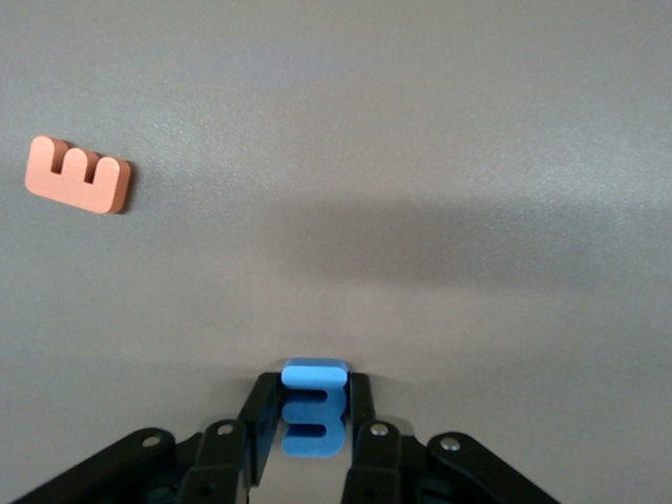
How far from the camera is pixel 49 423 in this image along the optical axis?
0.161 meters

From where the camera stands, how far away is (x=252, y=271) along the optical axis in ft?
0.495

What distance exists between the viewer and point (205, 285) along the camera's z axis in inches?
5.98

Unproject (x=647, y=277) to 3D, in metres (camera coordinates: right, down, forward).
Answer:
(0.114, 0.008, 0.150)

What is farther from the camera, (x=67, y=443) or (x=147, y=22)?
(x=67, y=443)

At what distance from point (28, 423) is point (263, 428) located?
0.339ft

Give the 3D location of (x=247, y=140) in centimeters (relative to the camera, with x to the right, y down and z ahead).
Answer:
(-3.3, -4.1, 14.4)

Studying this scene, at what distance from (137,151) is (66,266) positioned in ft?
0.169

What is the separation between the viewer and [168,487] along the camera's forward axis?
10.5cm

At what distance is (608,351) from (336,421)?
0.107 meters

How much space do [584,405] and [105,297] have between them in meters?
0.189

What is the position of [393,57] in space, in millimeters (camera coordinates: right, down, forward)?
(19, -68, 139)

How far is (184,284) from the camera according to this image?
0.499 feet

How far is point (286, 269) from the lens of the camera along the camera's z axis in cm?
15.1

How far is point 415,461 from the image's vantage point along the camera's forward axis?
4.33 inches

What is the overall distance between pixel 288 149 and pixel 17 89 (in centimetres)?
9.8

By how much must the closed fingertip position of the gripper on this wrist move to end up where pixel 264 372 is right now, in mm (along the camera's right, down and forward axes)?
(-19, -18, -7)

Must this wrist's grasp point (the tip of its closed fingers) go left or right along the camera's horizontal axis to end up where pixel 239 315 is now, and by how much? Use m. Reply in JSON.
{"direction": "left", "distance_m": 0.027}

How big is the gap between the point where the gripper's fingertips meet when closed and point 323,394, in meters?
0.016

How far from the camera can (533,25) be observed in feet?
0.450

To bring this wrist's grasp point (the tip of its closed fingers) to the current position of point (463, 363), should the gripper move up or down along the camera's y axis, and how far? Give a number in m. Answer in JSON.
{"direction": "up", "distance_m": 0.021}

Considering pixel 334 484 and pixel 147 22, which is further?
pixel 334 484

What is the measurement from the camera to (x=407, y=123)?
0.467 feet

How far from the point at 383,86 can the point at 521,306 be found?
0.094m
